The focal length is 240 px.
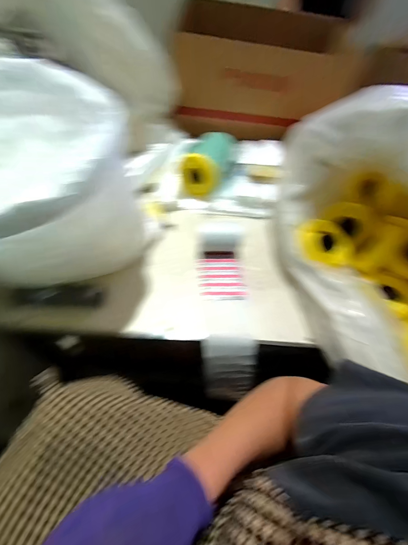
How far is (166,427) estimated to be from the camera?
39.4cm

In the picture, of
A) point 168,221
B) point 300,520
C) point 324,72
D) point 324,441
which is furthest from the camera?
point 324,72

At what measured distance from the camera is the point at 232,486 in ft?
1.145

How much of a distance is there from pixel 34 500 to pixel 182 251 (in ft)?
1.728

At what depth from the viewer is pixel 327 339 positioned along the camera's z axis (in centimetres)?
51.4

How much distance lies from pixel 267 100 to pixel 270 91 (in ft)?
0.130

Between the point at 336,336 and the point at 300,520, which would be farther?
the point at 336,336

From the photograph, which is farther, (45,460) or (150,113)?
(150,113)

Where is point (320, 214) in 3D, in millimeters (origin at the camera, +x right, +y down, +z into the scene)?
(327, -163, 688)

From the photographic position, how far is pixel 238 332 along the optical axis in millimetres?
567

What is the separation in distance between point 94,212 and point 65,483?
411 millimetres

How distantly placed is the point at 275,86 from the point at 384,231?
3.216 feet

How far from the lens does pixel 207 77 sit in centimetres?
87.6

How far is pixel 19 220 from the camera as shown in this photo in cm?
31.5

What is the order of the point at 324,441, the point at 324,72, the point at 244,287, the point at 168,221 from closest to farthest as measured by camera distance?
1. the point at 324,441
2. the point at 244,287
3. the point at 168,221
4. the point at 324,72

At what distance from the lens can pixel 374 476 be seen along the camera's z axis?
0.530 feet

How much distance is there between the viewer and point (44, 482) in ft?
1.098

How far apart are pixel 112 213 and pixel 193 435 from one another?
42.2 centimetres

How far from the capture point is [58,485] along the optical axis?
340 millimetres

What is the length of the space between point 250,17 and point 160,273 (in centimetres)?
118.6

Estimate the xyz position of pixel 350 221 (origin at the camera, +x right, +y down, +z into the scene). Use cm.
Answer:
(39.5, -13.6, 65.8)

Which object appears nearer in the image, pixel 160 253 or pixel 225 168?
pixel 160 253

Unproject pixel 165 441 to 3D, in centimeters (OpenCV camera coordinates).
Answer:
(-6.0, 26.3, 38.2)
